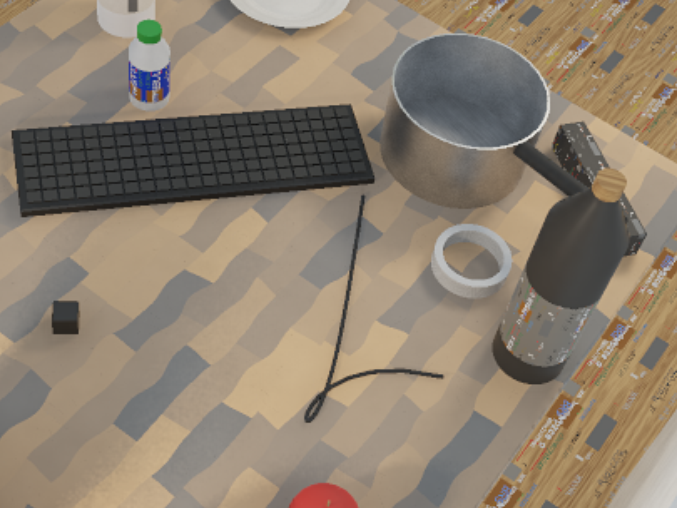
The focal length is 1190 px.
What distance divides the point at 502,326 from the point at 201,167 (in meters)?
0.422

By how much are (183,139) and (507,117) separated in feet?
1.427

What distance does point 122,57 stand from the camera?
159.3cm

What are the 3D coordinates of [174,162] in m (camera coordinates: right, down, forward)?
(-0.201, -0.112, 1.472)

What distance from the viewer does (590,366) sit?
230.4 cm

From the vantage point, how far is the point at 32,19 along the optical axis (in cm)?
161.4

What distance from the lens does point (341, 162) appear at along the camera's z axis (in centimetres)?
151.1

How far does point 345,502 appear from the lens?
3.839 ft

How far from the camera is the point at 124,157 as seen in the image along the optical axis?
1468mm

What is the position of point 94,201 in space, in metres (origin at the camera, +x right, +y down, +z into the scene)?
(-0.290, -0.062, 1.423)

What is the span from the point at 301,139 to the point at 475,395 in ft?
1.341

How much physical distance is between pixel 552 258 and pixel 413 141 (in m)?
0.314

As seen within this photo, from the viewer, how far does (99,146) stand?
147.6 cm

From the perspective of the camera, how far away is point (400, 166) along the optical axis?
1.500 meters
